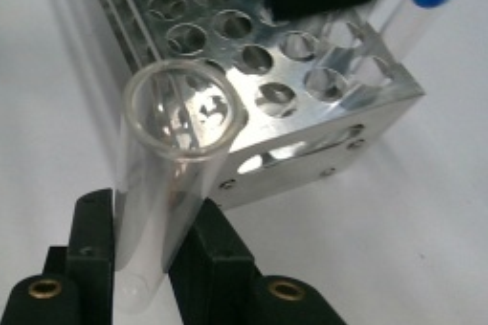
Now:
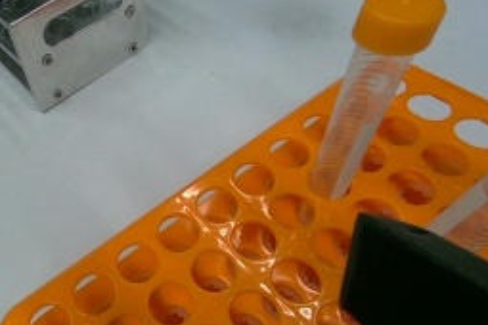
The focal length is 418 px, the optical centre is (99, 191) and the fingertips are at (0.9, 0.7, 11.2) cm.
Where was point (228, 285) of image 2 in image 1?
out of view
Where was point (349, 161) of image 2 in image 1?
out of view
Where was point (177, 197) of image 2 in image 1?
out of view
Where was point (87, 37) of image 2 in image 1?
[287, 166]
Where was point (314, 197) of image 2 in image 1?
out of view
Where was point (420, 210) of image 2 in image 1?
out of view
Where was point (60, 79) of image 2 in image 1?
[227, 198]
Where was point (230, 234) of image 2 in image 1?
out of view
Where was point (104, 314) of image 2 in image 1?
out of view
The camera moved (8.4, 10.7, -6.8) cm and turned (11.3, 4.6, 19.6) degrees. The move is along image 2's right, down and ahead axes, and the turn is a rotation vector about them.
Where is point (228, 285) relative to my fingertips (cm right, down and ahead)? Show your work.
Same point in image 1: out of view, so can't triangulate
Depth ≈ 17.1 cm
Right of the camera = (x - centre x) · depth / focal length = (228 - 99) · 17.1 / 418 = 5.3 cm
Down from the camera = (y - centre y) · depth / focal length = (285 - 191) · 17.1 / 418 = 3.8 cm
From the fingertips = (right, down, depth) - fingertips = (5.3, 3.8, 17.1) - (0.9, 0.7, 11.2) = (4.4, 3.1, 5.9) cm
Between the fingers? no
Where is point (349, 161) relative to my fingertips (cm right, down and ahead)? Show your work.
Same point in image 1: out of view, so can't triangulate
Depth ≈ 16.2 cm
Right of the camera = (x - centre x) · depth / focal length = (349 - 99) · 16.2 / 418 = 9.7 cm
Down from the camera = (y - centre y) · depth / focal length = (161 - 191) · 16.2 / 418 = -1.2 cm
From the fingertips = (right, down, depth) - fingertips = (9.7, -1.2, 16.2) - (0.9, 0.7, 11.2) = (8.8, -1.9, 5.0) cm
Between the fingers? no
